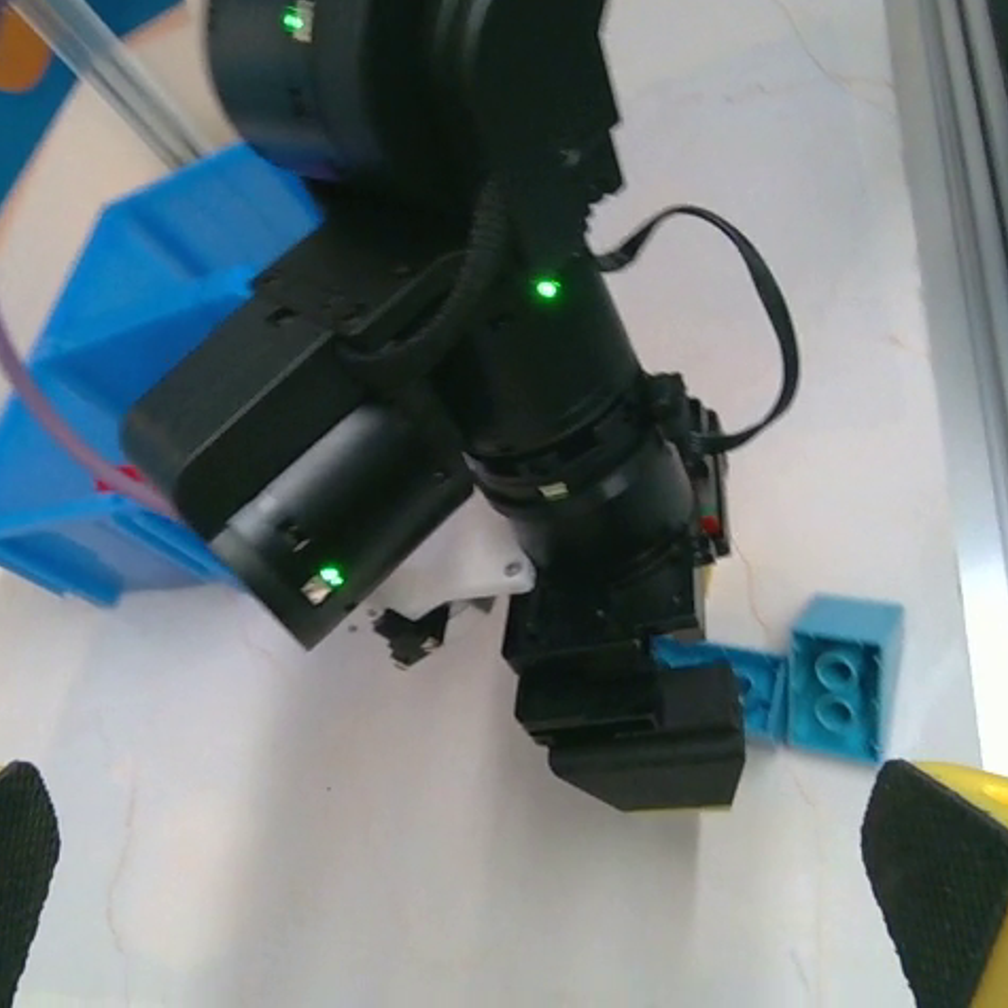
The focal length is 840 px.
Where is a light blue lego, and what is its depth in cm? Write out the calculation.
Position in the image: (845, 637)
Opposite edges: (829, 751), (853, 598)
Size in pixels = sqrt((853 - 829)^2 + (751 - 598)^2) = 155 px
Physical size ≈ 5.7 cm
Distance = focal length * physical size / size in pixels = 840 * 5.7 / 155 = 30.9 cm
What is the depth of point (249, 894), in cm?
40.4
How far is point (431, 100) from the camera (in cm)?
15.1
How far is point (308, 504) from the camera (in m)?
0.18
